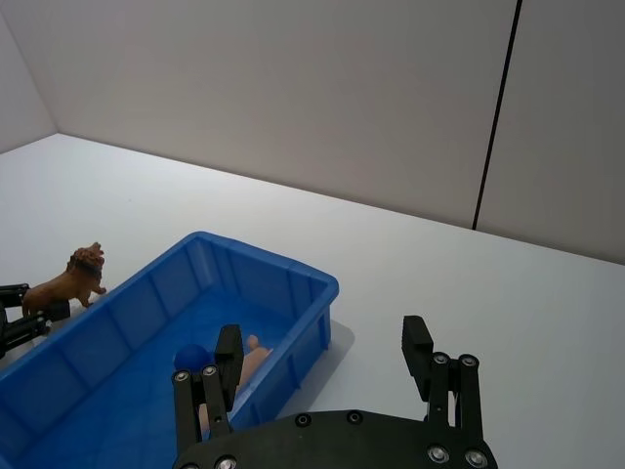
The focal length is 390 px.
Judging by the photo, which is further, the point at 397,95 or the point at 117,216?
the point at 117,216

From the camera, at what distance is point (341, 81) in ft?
1.598

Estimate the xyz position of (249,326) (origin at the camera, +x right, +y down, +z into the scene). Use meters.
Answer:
(-0.062, 0.092, 0.387)

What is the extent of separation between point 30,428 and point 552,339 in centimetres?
44.8

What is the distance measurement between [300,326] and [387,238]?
23.5 cm

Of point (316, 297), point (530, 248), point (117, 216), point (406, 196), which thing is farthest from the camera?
point (117, 216)

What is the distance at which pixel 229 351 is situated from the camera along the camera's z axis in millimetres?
154

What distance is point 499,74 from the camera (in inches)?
15.44

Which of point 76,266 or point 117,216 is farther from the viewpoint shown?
point 117,216

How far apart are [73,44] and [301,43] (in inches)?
19.99

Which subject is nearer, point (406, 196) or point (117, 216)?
point (406, 196)

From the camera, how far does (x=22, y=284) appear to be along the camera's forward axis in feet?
1.289

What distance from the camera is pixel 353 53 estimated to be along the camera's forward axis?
1.507 feet

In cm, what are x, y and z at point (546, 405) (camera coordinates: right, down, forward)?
(18.6, 13.4, 30.1)

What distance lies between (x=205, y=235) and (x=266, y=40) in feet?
0.940

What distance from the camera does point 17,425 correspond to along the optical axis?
0.291 meters

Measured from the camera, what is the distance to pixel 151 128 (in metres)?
0.738

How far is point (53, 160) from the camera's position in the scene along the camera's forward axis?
79.3cm

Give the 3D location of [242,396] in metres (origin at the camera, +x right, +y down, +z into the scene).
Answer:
(-0.044, 0.105, 0.250)

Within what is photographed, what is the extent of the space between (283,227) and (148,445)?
1.008ft

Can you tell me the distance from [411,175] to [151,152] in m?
0.537

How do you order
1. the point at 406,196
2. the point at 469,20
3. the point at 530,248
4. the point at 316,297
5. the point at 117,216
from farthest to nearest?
the point at 117,216, the point at 406,196, the point at 530,248, the point at 469,20, the point at 316,297

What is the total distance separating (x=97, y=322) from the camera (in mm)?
329
